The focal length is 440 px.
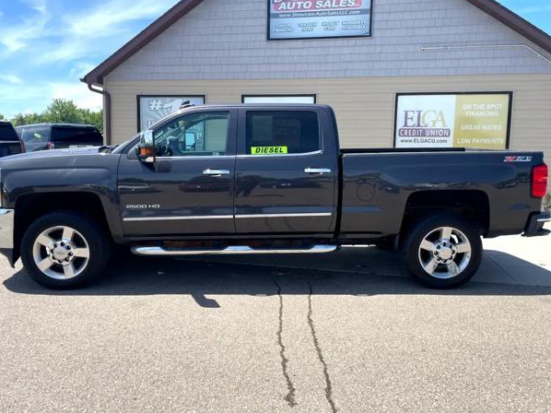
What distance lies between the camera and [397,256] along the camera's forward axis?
21.1 feet

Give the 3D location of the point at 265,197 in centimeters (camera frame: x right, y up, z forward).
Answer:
(-10, 9, 474)

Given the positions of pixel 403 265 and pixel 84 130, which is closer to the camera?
pixel 403 265

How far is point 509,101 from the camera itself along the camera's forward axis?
10.5m

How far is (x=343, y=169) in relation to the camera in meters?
4.75

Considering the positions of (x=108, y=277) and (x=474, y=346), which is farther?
(x=108, y=277)

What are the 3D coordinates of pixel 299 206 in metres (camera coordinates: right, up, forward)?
(0.26, 0.00, 4.78)

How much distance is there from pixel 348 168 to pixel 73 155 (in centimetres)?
296

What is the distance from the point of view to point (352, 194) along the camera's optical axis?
478cm

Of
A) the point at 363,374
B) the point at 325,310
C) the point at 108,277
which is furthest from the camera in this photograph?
the point at 108,277

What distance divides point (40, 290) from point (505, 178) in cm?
512

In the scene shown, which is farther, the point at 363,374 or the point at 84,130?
the point at 84,130

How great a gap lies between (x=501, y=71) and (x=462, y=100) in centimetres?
106

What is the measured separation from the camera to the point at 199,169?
15.4 feet

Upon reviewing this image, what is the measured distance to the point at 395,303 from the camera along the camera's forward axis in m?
4.45

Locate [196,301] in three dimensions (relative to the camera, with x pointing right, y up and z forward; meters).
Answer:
(-0.79, -0.95, 4.42)

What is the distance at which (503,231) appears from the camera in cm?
487

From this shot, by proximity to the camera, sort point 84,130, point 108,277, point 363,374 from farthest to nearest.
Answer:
point 84,130 → point 108,277 → point 363,374

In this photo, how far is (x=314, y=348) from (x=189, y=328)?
1093mm

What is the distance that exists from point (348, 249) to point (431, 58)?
248 inches

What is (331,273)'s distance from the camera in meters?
5.46

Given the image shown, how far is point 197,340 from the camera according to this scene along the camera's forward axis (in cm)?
356

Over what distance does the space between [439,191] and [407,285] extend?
44.1 inches
